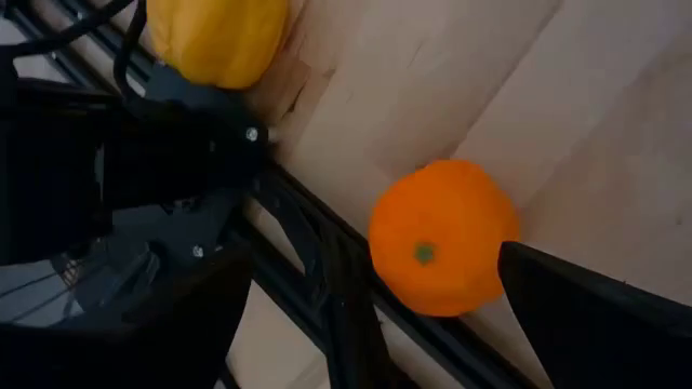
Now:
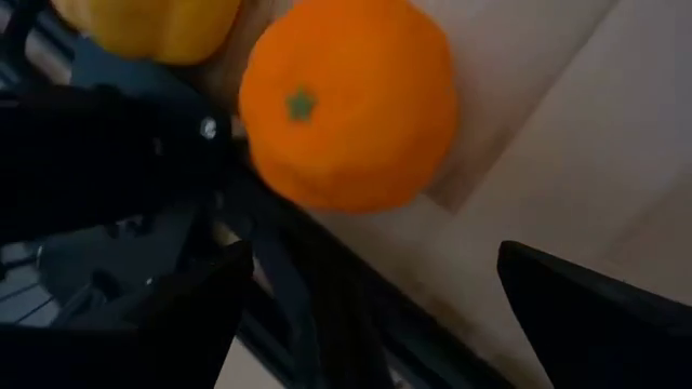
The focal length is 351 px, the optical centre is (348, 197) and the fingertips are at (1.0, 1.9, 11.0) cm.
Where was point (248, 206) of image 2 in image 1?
[276, 192]
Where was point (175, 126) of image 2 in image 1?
[225, 132]
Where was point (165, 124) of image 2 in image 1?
[218, 130]
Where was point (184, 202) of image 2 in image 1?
[228, 188]
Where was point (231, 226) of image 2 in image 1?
[263, 206]
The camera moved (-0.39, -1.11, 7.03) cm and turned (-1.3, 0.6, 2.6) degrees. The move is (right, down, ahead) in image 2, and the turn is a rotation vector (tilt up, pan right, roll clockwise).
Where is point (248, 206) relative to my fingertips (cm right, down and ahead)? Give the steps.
Same point in image 1: (276, 192)
Lens distortion: small
With the camera's turn undone = (276, 192) rotated by (1.3, -0.6, -2.6) degrees = (272, 187)
Parallax in x = 272 − 248 = 24 px
Pixels from centre = 272 − 348 = -76 px
Depth = (focal length × move right − pixels from centre × move ahead) / parallax = (351 × (-0.39) − (-76) × 7.03) / 24 = (-136.89 − (-534.28)) / 24 = 397.39 / 24 = 16.6 cm
Right of the camera = (x − centre x) × depth / focal length = (248 − 348) × 16.6 / 351 = -4.7 cm
Down from the camera = (y − centre y) × depth / focal length = (206 − 197) × 16.6 / 351 = 0.4 cm
From the fingertips = (right, down, depth) − fingertips = (-4.7, 0.4, 16.6) − (1.0, 1.9, 11.0) = (-5.7, -1.5, 5.6) cm
Between the fingers? no
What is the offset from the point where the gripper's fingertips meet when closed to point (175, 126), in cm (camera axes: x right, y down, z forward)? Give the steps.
Same point in image 1: (225, 132)
Lens distortion: small
With the camera's turn undone = (225, 132) rotated by (1.3, -0.6, -2.6) degrees = (217, 129)
Parallax in x = 217 − 175 = 42 px
Pixels from centre = 217 − 348 = -131 px
Depth = (focal length × move right − pixels from centre × move ahead) / parallax = (351 × (-0.39) − (-131) × 7.03) / 42 = (-136.89 − (-920.93)) / 42 = 784.04 / 42 = 18.7 cm
Right of the camera = (x − centre x) × depth / focal length = (175 − 348) × 18.7 / 351 = -9.2 cm
Down from the camera = (y − centre y) × depth / focal length = (126 − 197) × 18.7 / 351 = -3.8 cm
From the fingertips = (right, down, depth) − fingertips = (-9.2, -3.8, 18.7) − (1.0, 1.9, 11.0) = (-10.2, -5.7, 7.7) cm
Between the fingers? no
